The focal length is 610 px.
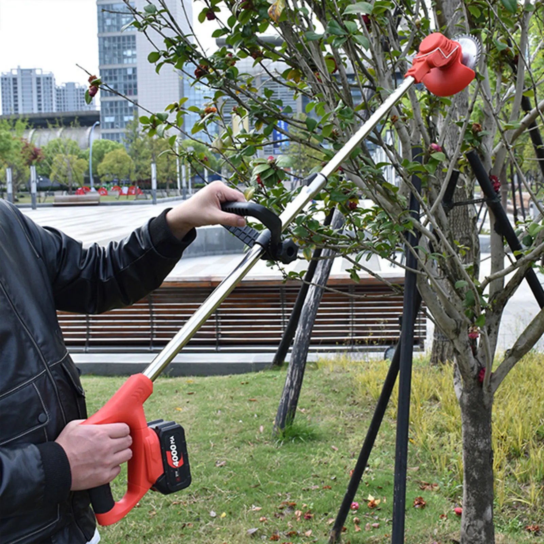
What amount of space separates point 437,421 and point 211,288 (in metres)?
3.53

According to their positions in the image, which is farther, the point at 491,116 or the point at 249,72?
the point at 249,72

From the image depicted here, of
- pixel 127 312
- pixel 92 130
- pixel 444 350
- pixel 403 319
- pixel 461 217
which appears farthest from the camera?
pixel 92 130

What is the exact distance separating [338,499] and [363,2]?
9.29ft

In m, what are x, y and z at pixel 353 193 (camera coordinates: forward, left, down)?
(2.59, -0.35, -0.33)

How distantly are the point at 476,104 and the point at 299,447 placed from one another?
5711 millimetres

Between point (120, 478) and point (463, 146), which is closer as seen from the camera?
point (463, 146)

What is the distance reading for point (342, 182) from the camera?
2.67m

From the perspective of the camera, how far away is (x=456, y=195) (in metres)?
5.47

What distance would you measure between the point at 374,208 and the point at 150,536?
2216 mm

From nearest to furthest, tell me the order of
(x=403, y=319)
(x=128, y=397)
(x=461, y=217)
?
(x=128, y=397) → (x=403, y=319) → (x=461, y=217)

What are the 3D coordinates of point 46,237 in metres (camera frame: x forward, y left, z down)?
(1.76, 0.65, -0.10)

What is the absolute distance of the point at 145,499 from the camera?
387 cm

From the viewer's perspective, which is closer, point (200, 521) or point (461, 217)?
point (200, 521)

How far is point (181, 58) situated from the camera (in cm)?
266

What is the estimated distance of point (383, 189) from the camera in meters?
2.50

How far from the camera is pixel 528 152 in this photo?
21.3 m

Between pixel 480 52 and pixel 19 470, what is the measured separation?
1.94 metres

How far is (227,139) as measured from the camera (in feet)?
9.81

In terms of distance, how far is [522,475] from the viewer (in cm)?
374

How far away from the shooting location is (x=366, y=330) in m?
7.25

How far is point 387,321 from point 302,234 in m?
4.97

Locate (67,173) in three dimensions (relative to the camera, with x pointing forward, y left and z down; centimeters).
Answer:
(6216, 2082, -1008)
